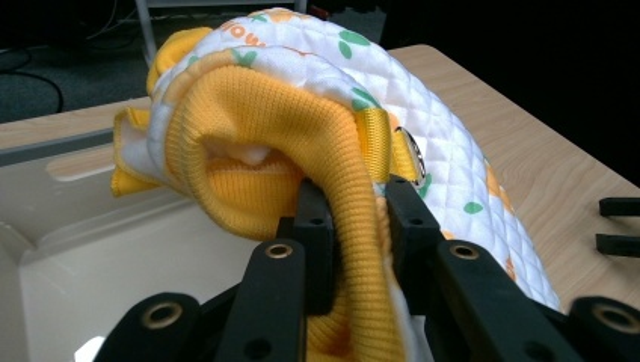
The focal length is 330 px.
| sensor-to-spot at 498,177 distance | 0.413 m |
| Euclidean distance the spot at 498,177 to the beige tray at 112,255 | 0.427 m |
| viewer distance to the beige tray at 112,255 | 0.266 m |
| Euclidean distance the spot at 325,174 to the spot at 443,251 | 0.035 m |
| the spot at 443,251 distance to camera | 0.070 m |
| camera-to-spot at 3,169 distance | 0.217 m |
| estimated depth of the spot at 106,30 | 1.528 m |
